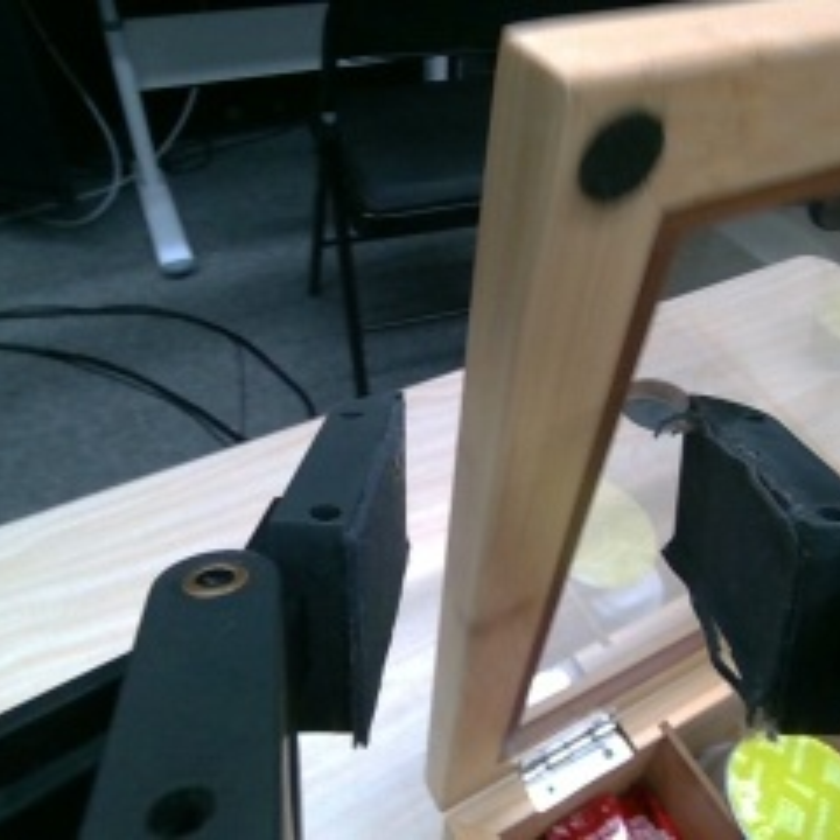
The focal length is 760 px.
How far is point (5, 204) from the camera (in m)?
1.76
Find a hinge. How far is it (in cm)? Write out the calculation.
Location: (572, 761)
Edges: (527, 787), (617, 733)
Size in pixels = √((617 − 527)² + (787 − 733)²) = 105 px
Physical size ≈ 3.6 cm
Distance from the camera = focal length × physical size / size in pixels = 760 × 3.6 / 105 = 26.1 cm
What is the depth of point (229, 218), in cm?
179.5
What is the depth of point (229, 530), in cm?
39.6
